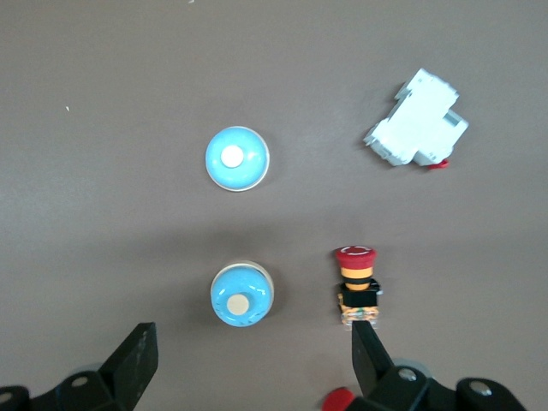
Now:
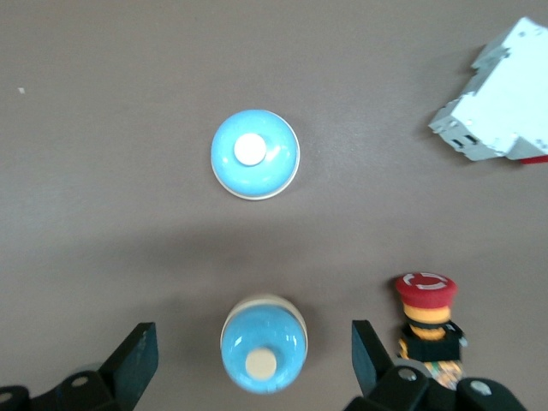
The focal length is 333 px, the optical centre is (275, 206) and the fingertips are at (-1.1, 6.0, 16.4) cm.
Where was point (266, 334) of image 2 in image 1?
[242, 285]
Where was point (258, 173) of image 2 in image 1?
[238, 172]
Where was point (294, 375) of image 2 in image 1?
[262, 314]
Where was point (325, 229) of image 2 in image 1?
[287, 213]
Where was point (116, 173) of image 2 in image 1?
[136, 170]
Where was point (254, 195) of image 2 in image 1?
[236, 188]
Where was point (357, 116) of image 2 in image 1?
[312, 132]
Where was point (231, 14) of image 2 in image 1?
[221, 54]
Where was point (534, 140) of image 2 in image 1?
[428, 153]
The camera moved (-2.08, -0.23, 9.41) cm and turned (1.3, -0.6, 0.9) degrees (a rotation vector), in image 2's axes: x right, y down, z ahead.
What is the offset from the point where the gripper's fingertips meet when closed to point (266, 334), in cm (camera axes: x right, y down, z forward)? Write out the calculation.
In image 1: (242, 285)
Lens distortion: small
With the camera's turn undone = (242, 285) rotated by (-1.3, 0.6, -0.9) degrees = (247, 293)
Disparity in y = 293 - 334 = -41 px
Pixels from centre = 293 - 206 = 87 px
Depth = (focal length × move down - pixels from centre × move ahead) / disparity = (333 × (-0.23) - 87 × 9.41) / (-41) = (-76.59 - 818.67) / (-41) = -895.26 / (-41) = 21.8 cm
Right of the camera = (x - centre x) × depth / focal length = (266 - 275) × 21.8 / 333 = -0.6 cm
Down from the camera = (y - centre y) × depth / focal length = (334 - 206) × 21.8 / 333 = 8.4 cm
From the fingertips = (right, down, depth) - fingertips = (-0.6, 8.4, 21.8) - (-1.1, 6.0, 16.4) = (0.5, 2.4, 5.4) cm
Would closing now pinch that exact spot? no
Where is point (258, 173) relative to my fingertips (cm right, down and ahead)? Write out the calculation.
In image 1: (238, 172)
Lens distortion: small
With the camera's turn undone = (238, 172) rotated by (-1.3, 0.6, -0.9) degrees = (241, 180)
Disparity in x = 241 - 258 = -17 px
Pixels from centre = 241 - 275 = -34 px
Depth = (focal length × move right - pixels from centre × move ahead) / disparity = (333 × (-2.08) - (-34) × 9.41) / (-17) = (-692.64 - (-319.94)) / (-17) = -372.7 / (-17) = 21.9 cm
Right of the camera = (x - centre x) × depth / focal length = (258 - 275) × 21.9 / 333 = -1.1 cm
Down from the camera = (y - centre y) × depth / focal length = (173 - 206) × 21.9 / 333 = -2.2 cm
From the fingertips = (right, down, depth) - fingertips = (-1.1, -2.2, 21.9) - (-1.1, 6.0, 16.4) = (0.0, -8.2, 5.5) cm
Would closing now pinch that exact spot? no
